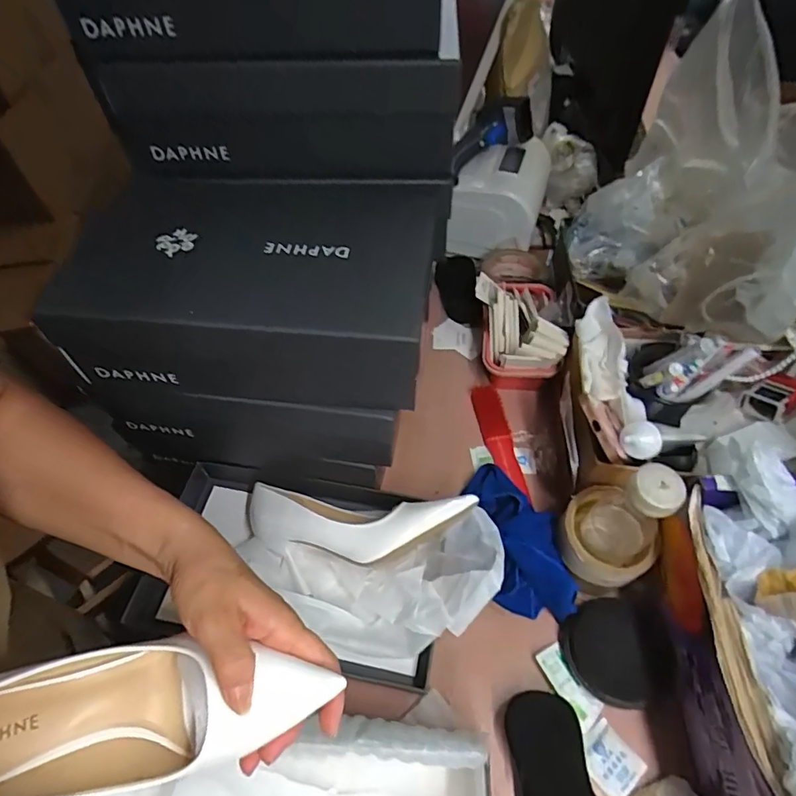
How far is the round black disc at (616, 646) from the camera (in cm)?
46.5
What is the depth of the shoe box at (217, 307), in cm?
46.1
